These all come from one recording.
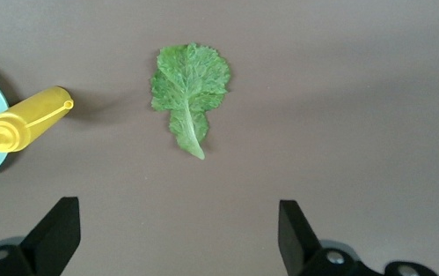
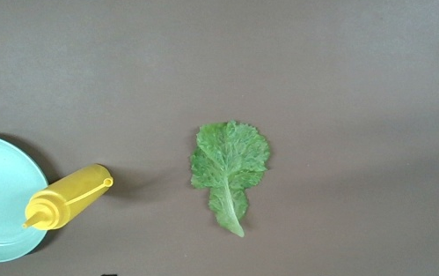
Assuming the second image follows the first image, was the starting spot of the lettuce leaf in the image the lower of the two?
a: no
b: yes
a
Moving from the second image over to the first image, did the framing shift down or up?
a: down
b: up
a
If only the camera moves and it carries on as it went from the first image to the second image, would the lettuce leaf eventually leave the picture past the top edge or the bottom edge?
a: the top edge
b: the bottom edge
b
